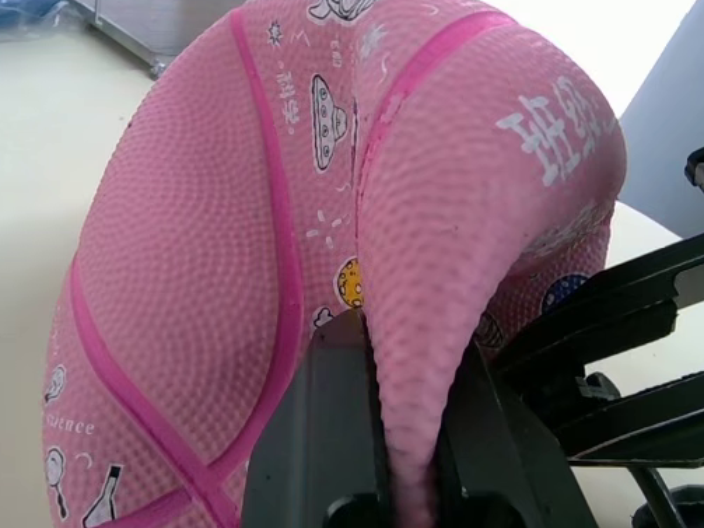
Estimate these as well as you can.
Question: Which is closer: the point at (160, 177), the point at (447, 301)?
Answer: The point at (447, 301)

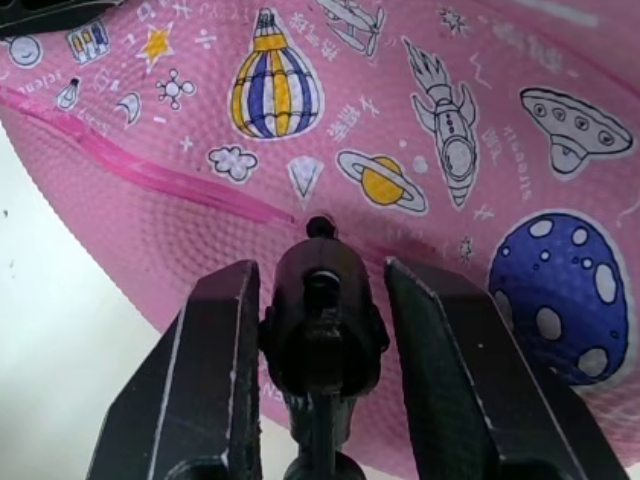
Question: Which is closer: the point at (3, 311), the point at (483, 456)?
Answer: The point at (483, 456)

